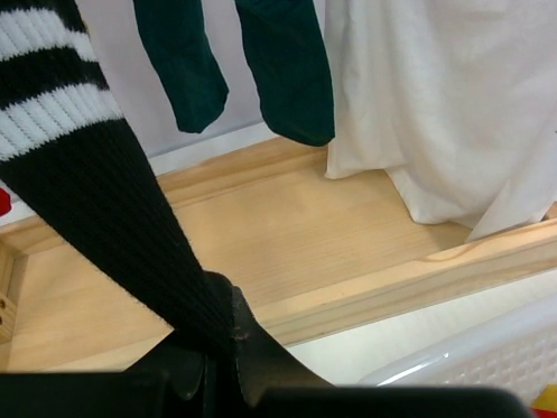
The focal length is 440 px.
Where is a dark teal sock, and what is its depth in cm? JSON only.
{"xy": [285, 49], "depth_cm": 33.1}
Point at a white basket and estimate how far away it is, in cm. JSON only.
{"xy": [519, 352], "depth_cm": 25.7}
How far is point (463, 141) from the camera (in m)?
0.36
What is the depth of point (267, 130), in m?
0.62
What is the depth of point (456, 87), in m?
0.34
